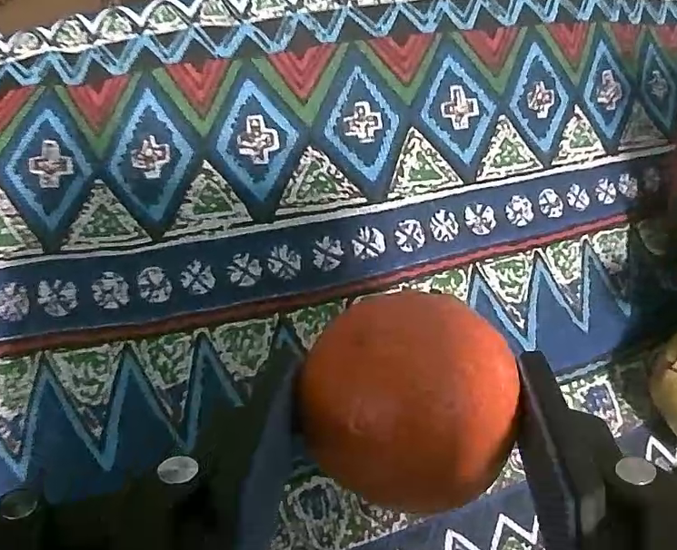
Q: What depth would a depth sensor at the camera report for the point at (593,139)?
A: approximately 8.0 in
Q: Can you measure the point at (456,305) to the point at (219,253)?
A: approximately 3.4 in
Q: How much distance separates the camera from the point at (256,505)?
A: approximately 3.2 in
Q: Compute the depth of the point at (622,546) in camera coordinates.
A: approximately 2.5 in
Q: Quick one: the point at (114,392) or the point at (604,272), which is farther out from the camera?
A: the point at (604,272)
